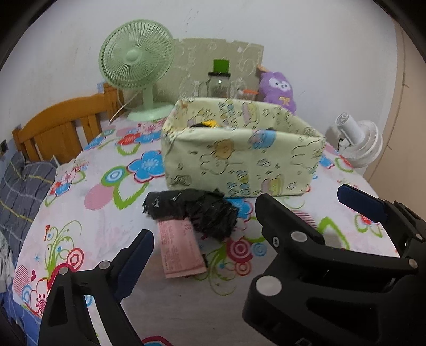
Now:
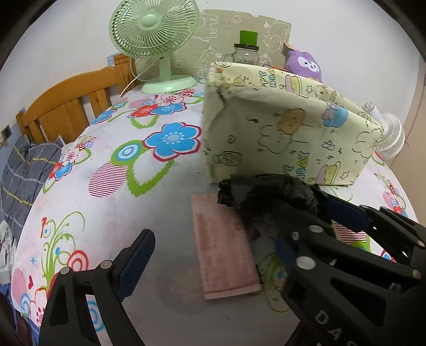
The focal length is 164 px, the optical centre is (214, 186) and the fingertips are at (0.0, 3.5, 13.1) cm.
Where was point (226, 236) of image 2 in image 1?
[179, 234]
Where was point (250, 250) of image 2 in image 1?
[196, 242]
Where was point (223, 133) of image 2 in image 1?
[174, 163]
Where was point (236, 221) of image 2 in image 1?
[186, 224]
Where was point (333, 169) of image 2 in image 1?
[277, 182]
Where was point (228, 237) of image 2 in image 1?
[181, 234]
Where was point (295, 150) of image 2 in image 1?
[233, 170]
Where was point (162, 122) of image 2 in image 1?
[142, 150]
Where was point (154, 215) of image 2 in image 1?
[132, 222]
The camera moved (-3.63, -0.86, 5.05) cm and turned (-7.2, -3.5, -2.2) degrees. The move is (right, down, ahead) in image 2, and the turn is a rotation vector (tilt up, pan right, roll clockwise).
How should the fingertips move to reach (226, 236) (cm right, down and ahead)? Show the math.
In image 1: (179, 234)
Lens distortion: small
Without the rotation = (179, 234) rotated by (7.2, 3.5, 2.2) degrees = (189, 211)
Disparity in x = 189 − 226 = -37 px
Pixels from centre = 189 − 214 = -25 px
Depth = (focal length × move right − pixels from centre × move ahead) / disparity = (164 × (-3.63) − (-25) × 5.05) / (-37) = (-595.32 − (-126.25)) / (-37) = -469.07 / (-37) = 12.7 cm
Right of the camera ≈ 0.9 cm
Down from the camera ≈ 4.1 cm
From the fingertips = (right, down, depth) − fingertips = (0.9, 4.1, 12.7) − (0.0, 3.5, 13.1) = (0.9, 0.6, -0.4) cm
Between the fingers? yes
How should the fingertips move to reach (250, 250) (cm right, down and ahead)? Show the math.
In image 1: (196, 242)
Lens distortion: too large to triangulate
Depth by eye ≈ 11.6 cm
Right of the camera ≈ 2.7 cm
Down from the camera ≈ 4.9 cm
From the fingertips = (right, down, depth) − fingertips = (2.7, 4.9, 11.6) − (0.0, 3.5, 13.1) = (2.7, 1.4, -1.5) cm
Between the fingers? maybe
